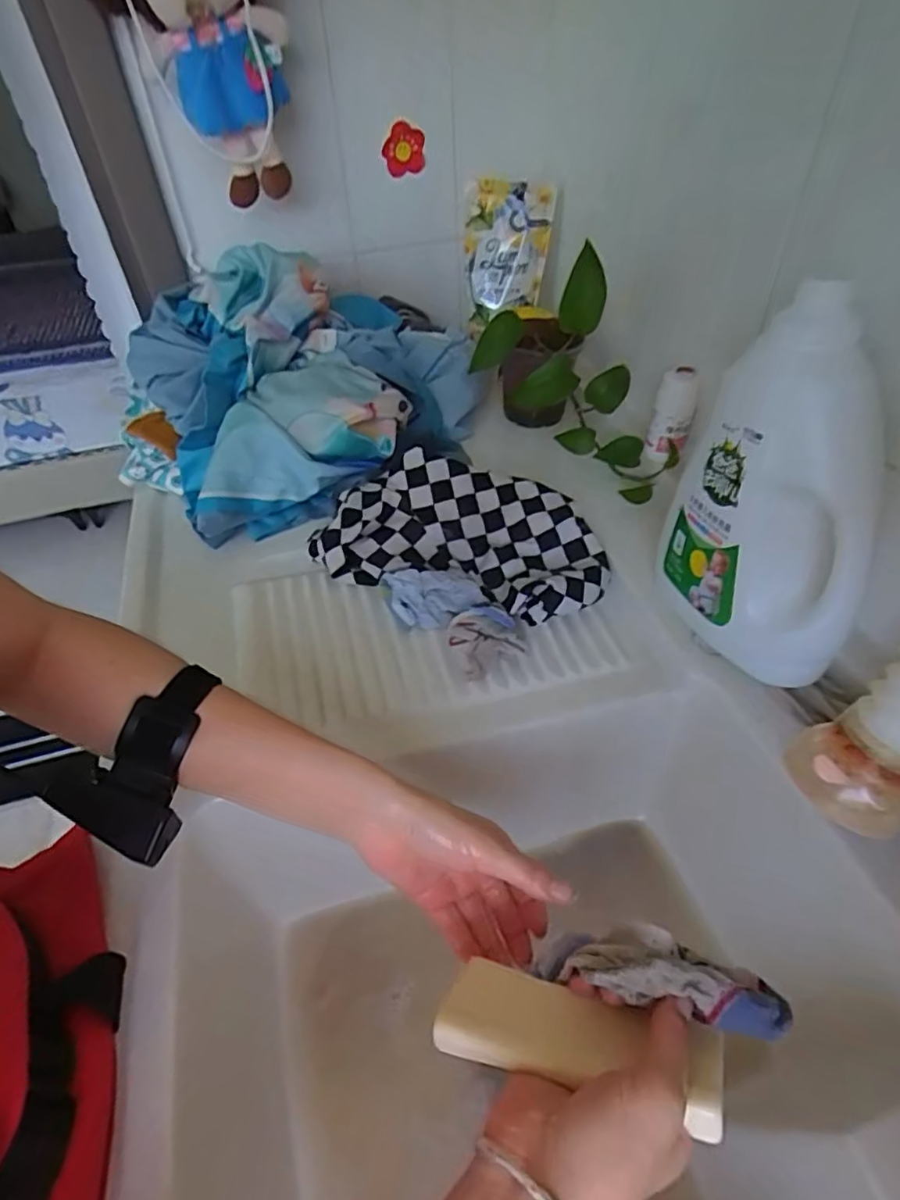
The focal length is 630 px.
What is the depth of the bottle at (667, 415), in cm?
70.6
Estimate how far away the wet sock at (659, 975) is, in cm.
30.1
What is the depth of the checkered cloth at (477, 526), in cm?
62.7
